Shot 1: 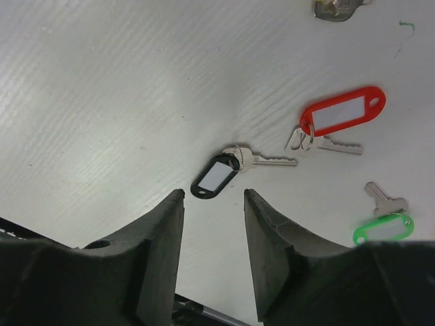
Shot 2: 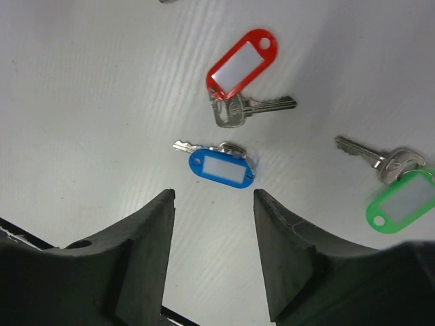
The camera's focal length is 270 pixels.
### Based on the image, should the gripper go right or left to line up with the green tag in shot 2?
right

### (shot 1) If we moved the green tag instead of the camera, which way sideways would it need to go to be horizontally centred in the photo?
left

